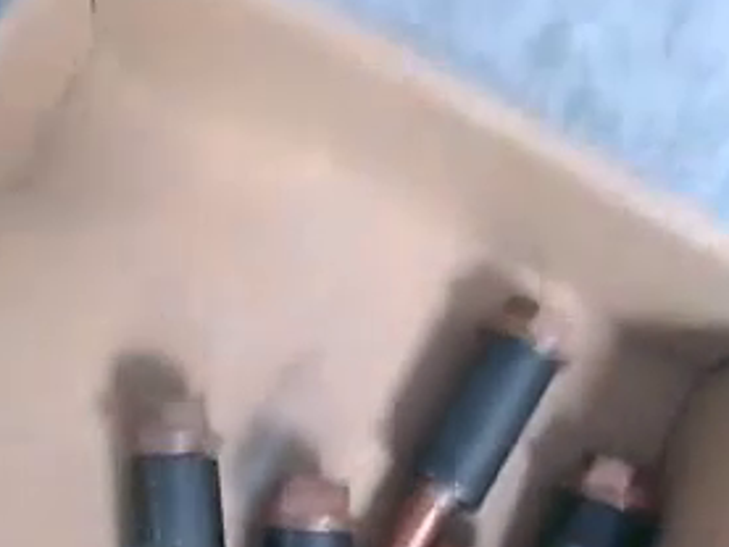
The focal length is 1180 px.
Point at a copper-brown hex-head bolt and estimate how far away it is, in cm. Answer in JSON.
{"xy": [503, 385], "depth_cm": 23.8}
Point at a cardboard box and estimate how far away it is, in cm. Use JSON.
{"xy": [177, 169], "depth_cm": 25.3}
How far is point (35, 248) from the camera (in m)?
0.247
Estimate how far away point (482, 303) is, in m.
0.256
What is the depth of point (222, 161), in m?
0.254
